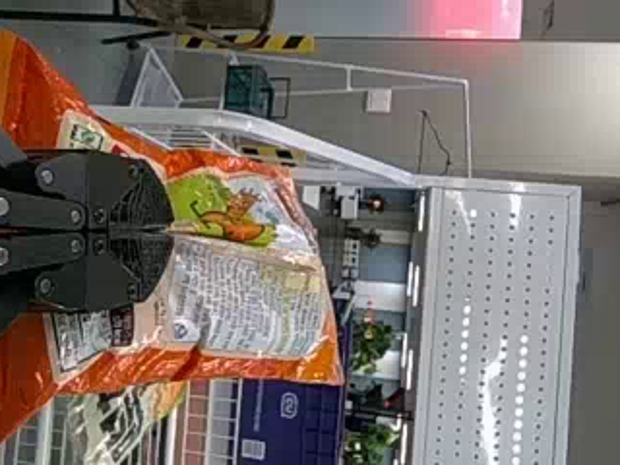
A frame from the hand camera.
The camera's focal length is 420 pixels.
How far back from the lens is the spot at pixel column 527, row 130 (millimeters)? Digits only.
2105
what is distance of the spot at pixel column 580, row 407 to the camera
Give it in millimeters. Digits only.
2826
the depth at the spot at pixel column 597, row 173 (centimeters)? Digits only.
203.5
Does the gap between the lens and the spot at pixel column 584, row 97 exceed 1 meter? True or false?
true
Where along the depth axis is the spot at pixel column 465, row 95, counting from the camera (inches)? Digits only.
79.2
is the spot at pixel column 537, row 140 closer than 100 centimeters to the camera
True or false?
false
